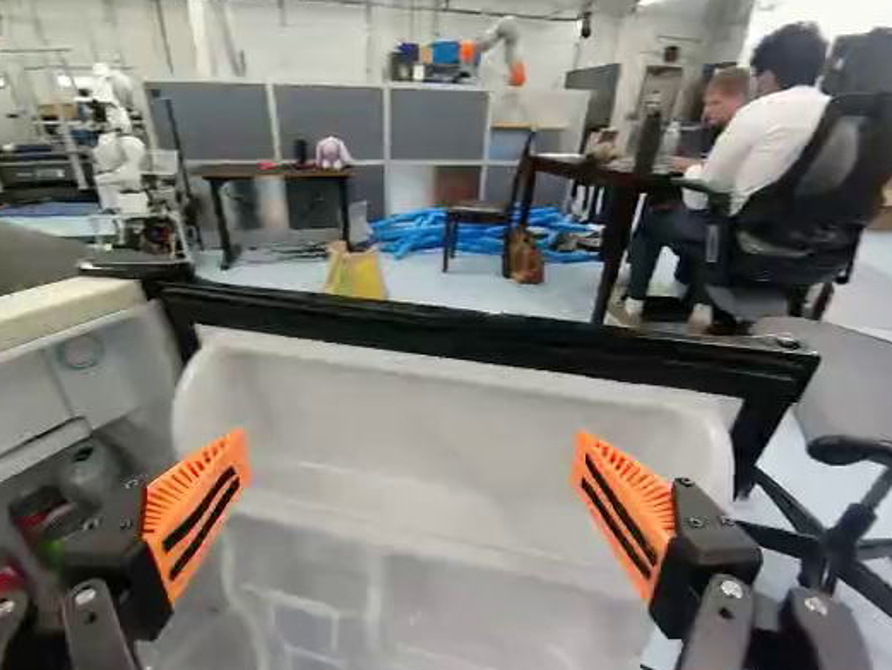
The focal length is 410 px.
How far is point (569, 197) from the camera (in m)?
4.00
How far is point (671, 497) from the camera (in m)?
0.13
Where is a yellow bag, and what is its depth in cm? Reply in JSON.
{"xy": [353, 276], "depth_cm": 225.5}
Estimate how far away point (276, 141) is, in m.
3.12
